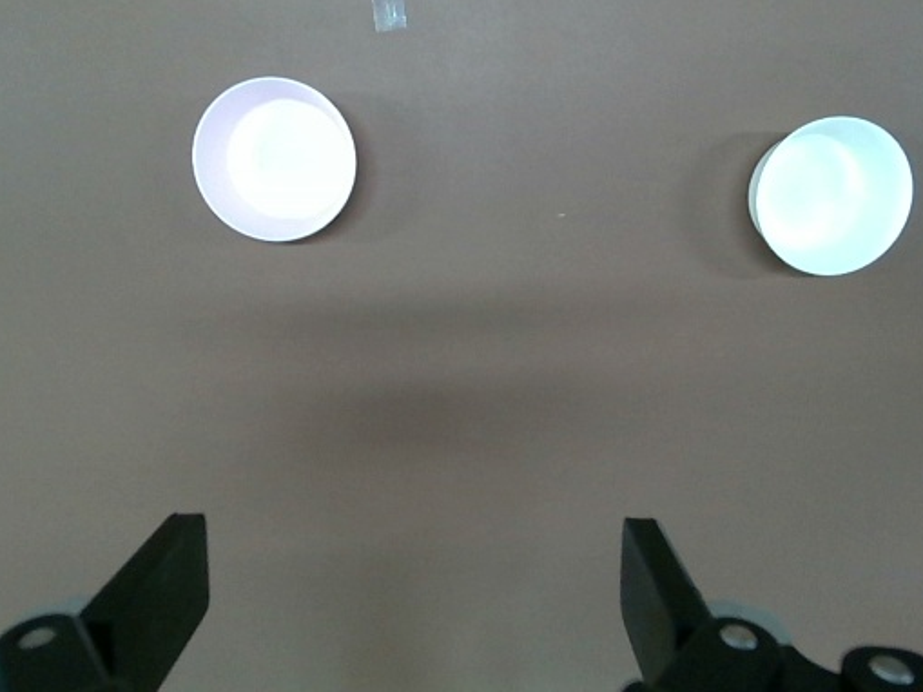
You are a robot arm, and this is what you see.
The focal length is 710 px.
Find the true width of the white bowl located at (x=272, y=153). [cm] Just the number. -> 12
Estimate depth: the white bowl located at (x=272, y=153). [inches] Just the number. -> 21
